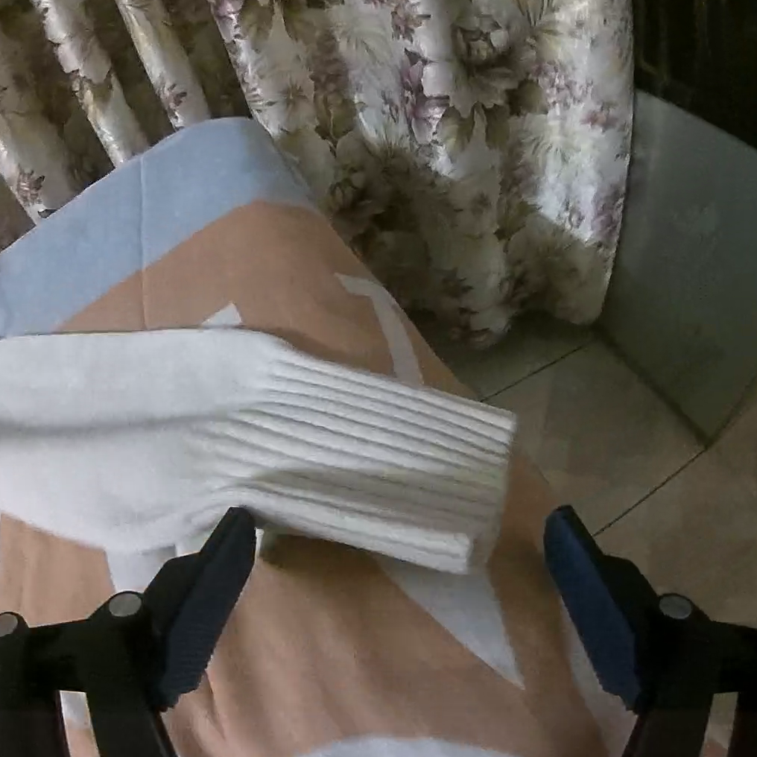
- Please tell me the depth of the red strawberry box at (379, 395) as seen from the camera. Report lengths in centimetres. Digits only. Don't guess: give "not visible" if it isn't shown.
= not visible
